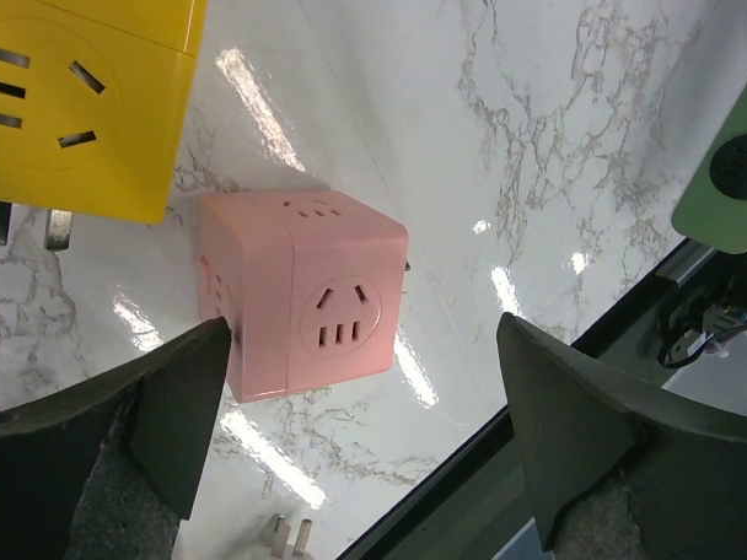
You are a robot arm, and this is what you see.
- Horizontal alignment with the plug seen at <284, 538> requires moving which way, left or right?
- For alignment with the plug seen at <284, 538>, the direction of travel is left.
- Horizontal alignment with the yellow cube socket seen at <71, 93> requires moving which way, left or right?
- For alignment with the yellow cube socket seen at <71, 93>, the direction of travel is left.
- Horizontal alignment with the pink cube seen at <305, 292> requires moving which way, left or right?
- For alignment with the pink cube seen at <305, 292>, the direction of travel is left.
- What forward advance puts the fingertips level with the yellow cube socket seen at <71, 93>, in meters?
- The forward distance from the fingertips along the approach axis to the yellow cube socket seen at <71, 93> is 0.015 m.
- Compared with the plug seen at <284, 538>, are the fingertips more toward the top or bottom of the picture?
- The fingertips are closer to the top edge than the plug seen at <284, 538>.
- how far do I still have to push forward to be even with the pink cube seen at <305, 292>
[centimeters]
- Depth-wise, along the approach, the pink cube seen at <305, 292> lies in front of the fingers by 1.1 cm.
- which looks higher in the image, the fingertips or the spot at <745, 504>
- The fingertips are higher in the image.
